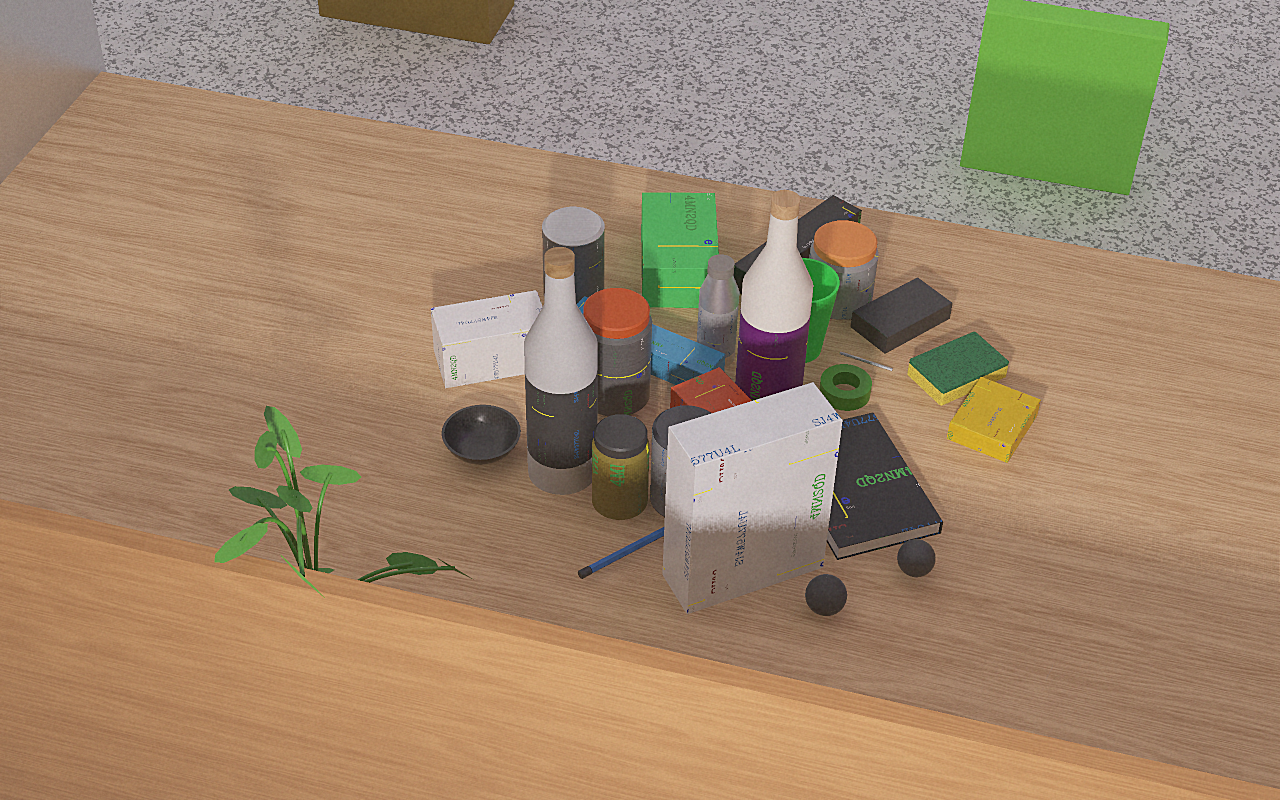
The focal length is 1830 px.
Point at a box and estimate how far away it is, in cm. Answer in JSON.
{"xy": [901, 315], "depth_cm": 217.6}
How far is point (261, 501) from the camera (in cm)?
168.8
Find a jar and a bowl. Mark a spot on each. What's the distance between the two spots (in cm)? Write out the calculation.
Jar: pixel (621, 349), depth ≈ 200.0 cm
Bowl: pixel (481, 434), depth ≈ 204.7 cm
Offset in the image plane ≈ 18.3 cm
Depth offset = 204.7 - 200.0 = 4.7 cm
Straight-line distance = sqrt(offset in the image plane^2 + depth offset^2) = sqrt(18.3^2 + 4.7^2) = 18.9 cm
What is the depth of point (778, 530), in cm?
184.1
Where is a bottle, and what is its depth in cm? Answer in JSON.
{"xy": [719, 307], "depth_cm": 207.6}
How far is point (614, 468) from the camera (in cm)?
190.1
